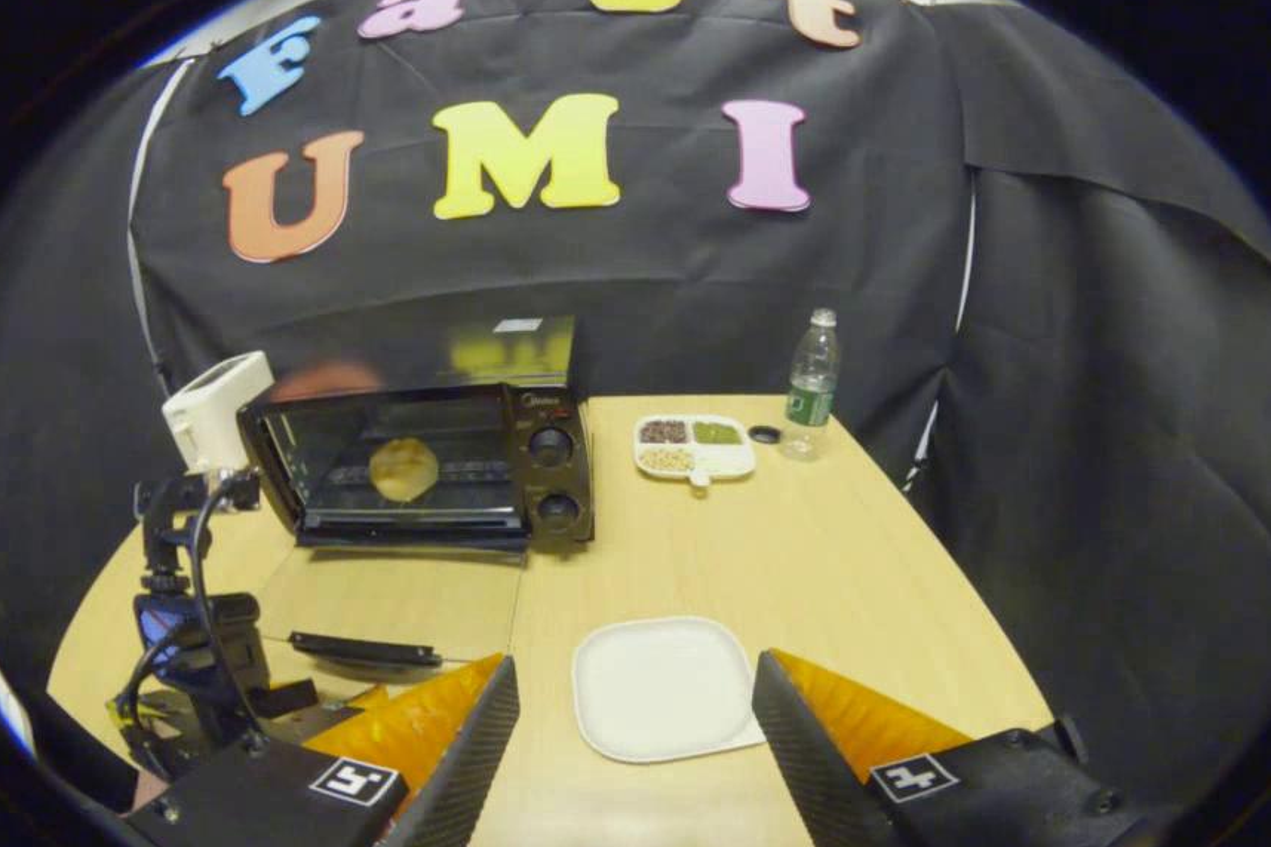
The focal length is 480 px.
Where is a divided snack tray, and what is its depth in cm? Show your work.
Position in the image: (694, 447)
Edges: (634, 450), (754, 450)
Size in pixels = 754 - 634 = 120 px
Real size ≈ 15.9 cm
Distance = focal length · real size / size in pixels = 480 · 15.9 / 120 = 63.6 cm
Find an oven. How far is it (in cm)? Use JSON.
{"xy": [552, 469], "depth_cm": 42.2}
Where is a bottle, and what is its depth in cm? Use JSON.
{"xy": [811, 380], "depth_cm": 56.0}
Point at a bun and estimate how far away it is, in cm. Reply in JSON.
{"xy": [404, 469], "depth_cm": 46.4}
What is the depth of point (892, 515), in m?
0.509
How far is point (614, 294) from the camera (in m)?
0.837
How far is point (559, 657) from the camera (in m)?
0.363
